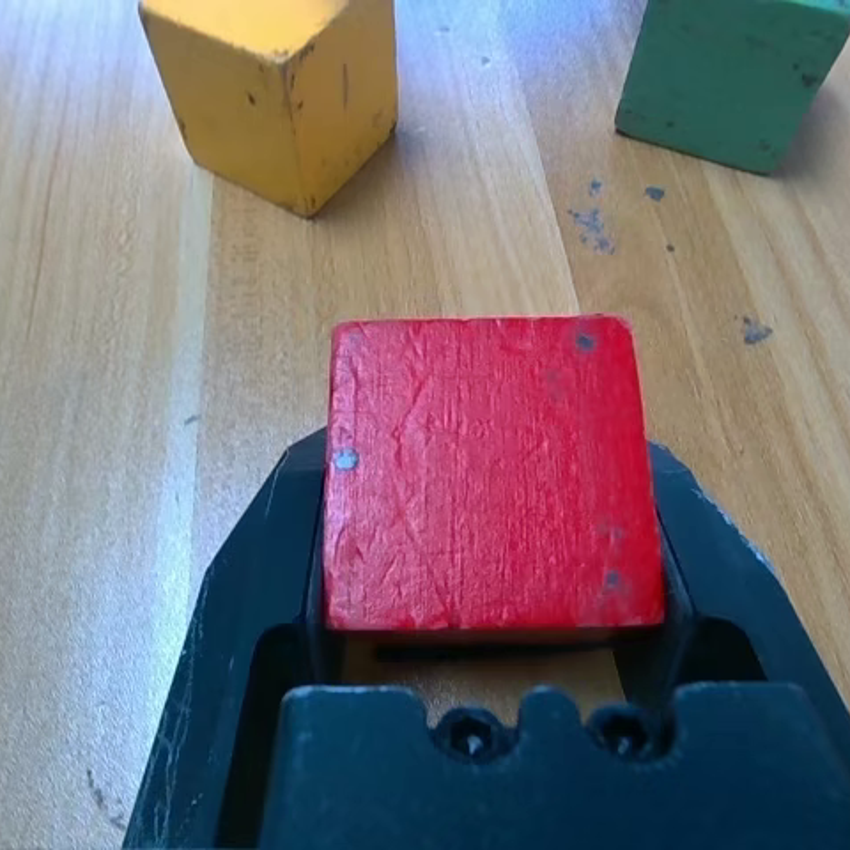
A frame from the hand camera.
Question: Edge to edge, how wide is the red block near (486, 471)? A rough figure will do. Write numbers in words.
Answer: Four centimetres.

